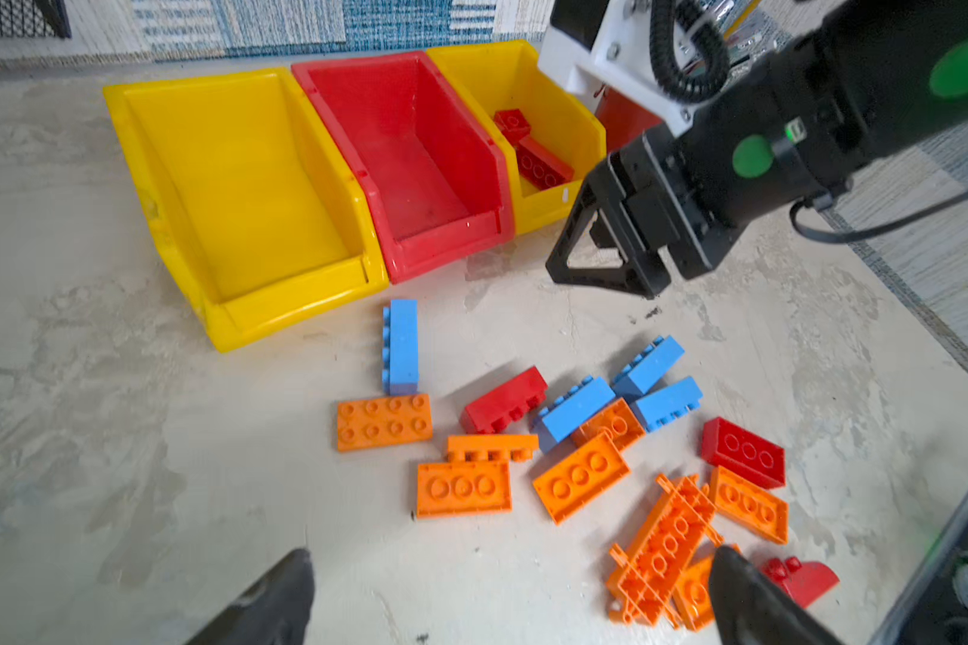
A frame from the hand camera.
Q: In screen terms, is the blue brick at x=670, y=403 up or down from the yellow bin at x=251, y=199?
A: down
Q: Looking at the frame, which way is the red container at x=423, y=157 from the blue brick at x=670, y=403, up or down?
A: up
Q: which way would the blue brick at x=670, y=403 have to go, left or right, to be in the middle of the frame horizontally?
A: left
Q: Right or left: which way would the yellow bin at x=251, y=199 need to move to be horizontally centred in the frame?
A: right
